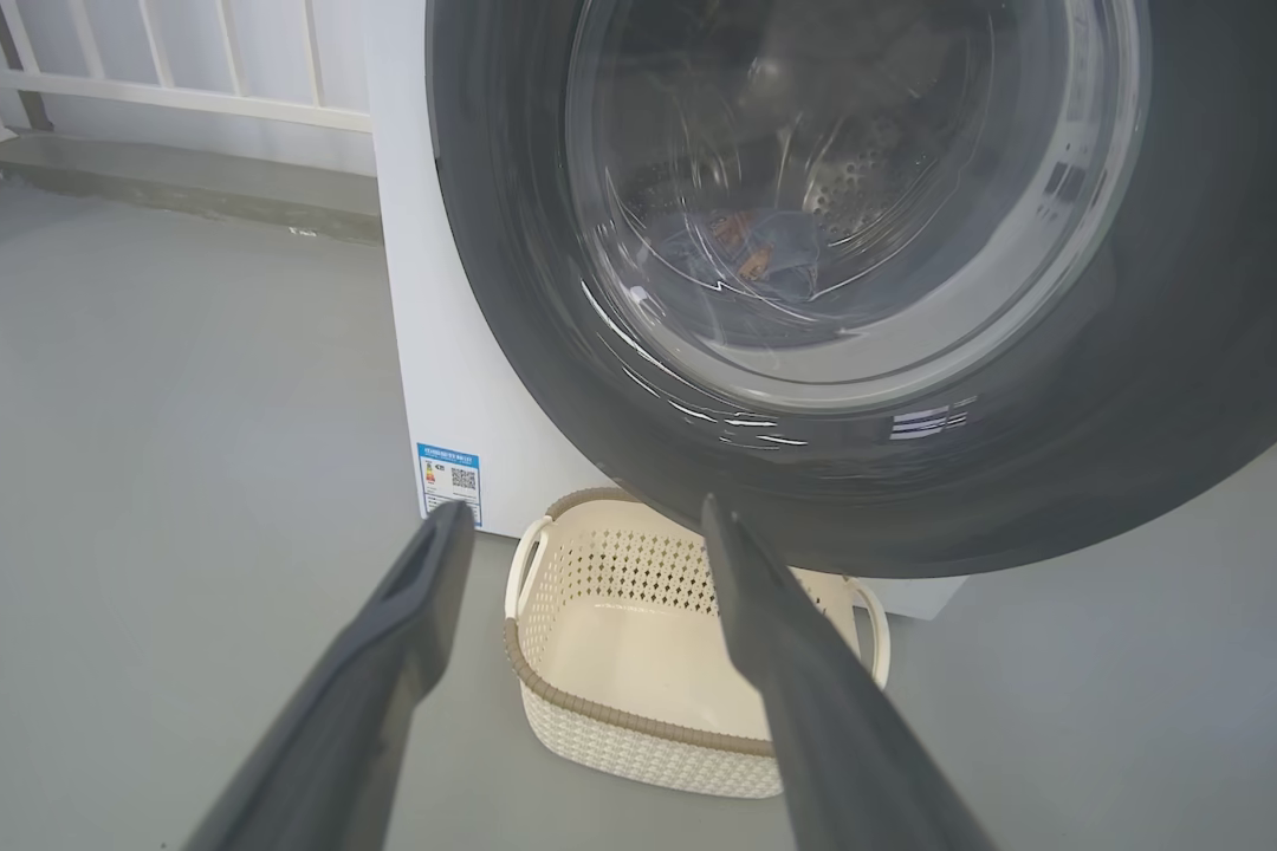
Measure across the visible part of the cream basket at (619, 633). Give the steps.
Real span ≈ 23.7 cm
Edges: (573, 496), (670, 786)
Span in the image = √((670 − 573)² + (786 − 496)²) = 306 px
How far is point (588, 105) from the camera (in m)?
0.379
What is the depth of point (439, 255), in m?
0.443
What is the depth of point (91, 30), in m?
1.022
